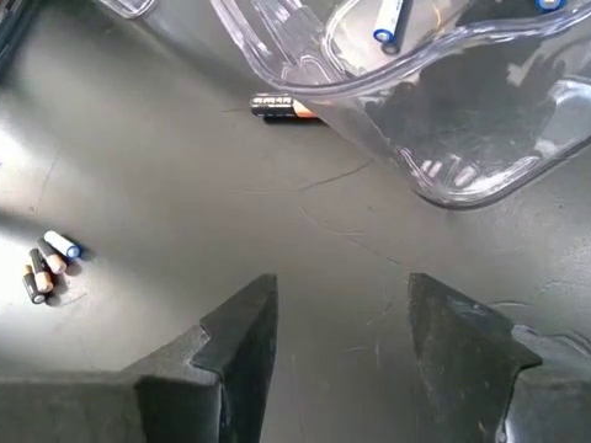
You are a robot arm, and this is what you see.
Q1. Along the viewing direction, how far away is the point at [179, 23]?
A1. 341 mm

Q2. Along the viewing direction, how far away is the point at [297, 291]?
A2. 195 mm

Q3. Along the viewing direction, how far away is the point at [188, 378]?
A3. 56 mm

Q4. Along the viewing direction, how far away is the point at [41, 286]?
A4. 308 mm

Q5. Along the viewing direction, how far away is the point at [20, 186]?
A5. 407 mm

Q6. Along the viewing direction, how far away is the point at [379, 357]?
A6. 165 mm

Q7. What's the as-the-crow-flies distance from the point at [188, 378] to the point at [430, 21]?
A7. 206 mm

Q8. Compute the depth of the point at [430, 21] in camera coordinates.
A8. 199 mm

